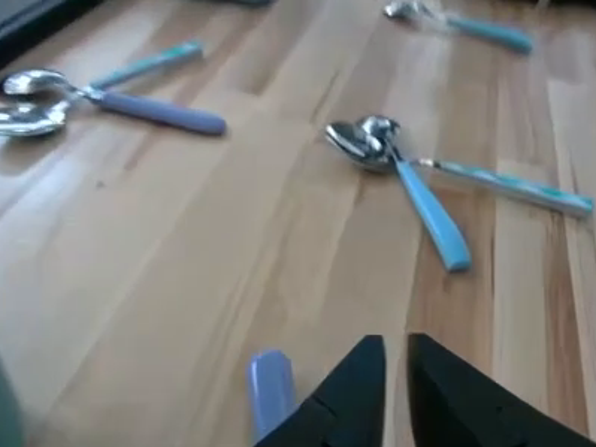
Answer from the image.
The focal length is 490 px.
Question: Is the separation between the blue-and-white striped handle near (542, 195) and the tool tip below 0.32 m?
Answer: Yes

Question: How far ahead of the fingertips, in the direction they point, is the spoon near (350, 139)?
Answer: 0.230 m

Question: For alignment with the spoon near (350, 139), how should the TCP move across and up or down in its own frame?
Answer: 0.015 m to the left and 0.030 m up

